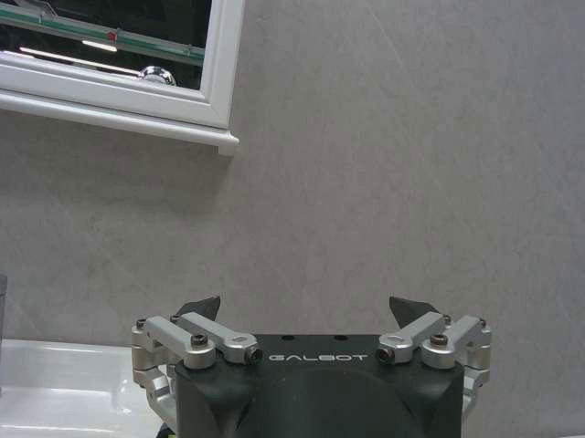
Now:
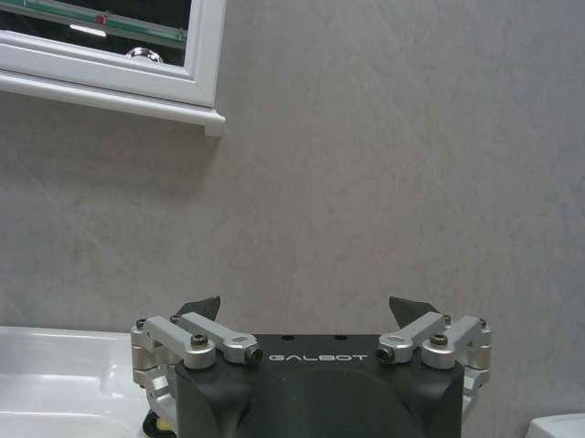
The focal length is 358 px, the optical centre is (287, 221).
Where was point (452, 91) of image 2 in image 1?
[459, 112]
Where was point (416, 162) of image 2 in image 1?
[424, 181]
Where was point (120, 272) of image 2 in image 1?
[132, 287]
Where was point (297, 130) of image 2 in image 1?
[307, 150]
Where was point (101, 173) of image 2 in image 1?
[117, 191]
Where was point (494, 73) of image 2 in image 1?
[500, 94]
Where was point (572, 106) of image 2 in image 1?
[578, 126]
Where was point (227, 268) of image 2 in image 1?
[237, 284]
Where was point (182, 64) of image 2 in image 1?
[197, 87]
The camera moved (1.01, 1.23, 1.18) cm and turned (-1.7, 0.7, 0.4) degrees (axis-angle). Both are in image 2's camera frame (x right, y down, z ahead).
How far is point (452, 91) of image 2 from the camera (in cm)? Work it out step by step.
Same point in image 1: (459, 112)
Lens distortion: small
Corrected for the turn = (459, 112) rotated by (1.7, -0.7, -0.4) degrees = (454, 100)
Parallax in y = 100 - 91 = 9 px, too small to triangulate
Depth ≈ 64.7 cm
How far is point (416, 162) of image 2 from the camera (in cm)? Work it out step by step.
Same point in image 1: (424, 181)
Lens distortion: small
Corrected for the turn = (424, 181) rotated by (1.7, -0.7, -0.4) degrees = (419, 169)
Parallax in y = 169 - 162 = 7 px, too small to triangulate
Depth ≈ 66.1 cm
